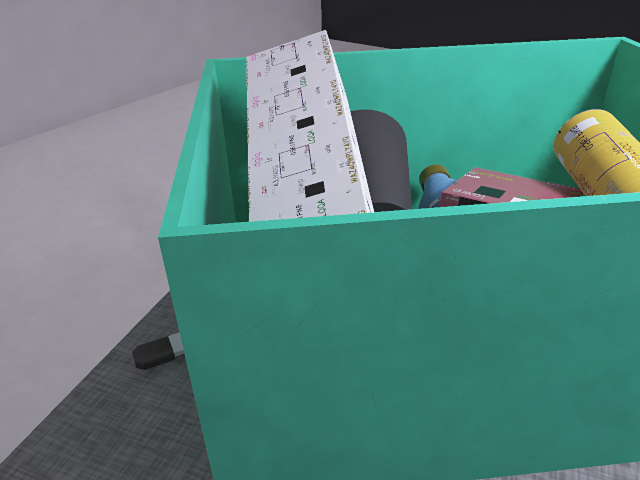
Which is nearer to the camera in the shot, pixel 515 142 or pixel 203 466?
pixel 203 466

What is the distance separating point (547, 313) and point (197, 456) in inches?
10.55

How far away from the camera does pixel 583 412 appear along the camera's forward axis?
0.35 metres

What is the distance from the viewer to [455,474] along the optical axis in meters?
0.37

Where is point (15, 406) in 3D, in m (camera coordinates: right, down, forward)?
(-0.801, 0.438, 1.426)

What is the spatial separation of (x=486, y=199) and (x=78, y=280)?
176.9 centimetres

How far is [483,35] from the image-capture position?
12.543 ft

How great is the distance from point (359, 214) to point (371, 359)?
0.301 ft

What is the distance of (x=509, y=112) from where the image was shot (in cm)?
54.6

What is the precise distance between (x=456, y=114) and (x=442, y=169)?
5.8 cm

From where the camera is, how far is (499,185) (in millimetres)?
438

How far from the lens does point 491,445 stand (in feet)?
1.18

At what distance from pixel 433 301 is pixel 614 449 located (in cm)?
20.6

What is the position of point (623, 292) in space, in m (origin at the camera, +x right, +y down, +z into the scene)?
(0.165, 0.029, 0.295)

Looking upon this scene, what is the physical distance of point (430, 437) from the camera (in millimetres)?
349

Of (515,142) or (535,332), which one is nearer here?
(535,332)

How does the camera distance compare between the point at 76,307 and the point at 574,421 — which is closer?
the point at 574,421

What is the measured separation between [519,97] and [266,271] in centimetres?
38.8

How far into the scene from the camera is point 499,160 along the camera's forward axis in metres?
0.57

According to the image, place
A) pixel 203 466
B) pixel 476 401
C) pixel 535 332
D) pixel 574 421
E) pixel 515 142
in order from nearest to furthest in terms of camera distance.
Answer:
pixel 535 332
pixel 476 401
pixel 574 421
pixel 203 466
pixel 515 142

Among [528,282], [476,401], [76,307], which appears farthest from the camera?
[76,307]

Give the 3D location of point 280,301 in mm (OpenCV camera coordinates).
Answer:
(-20, 31, 274)

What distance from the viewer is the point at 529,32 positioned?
3.63 metres
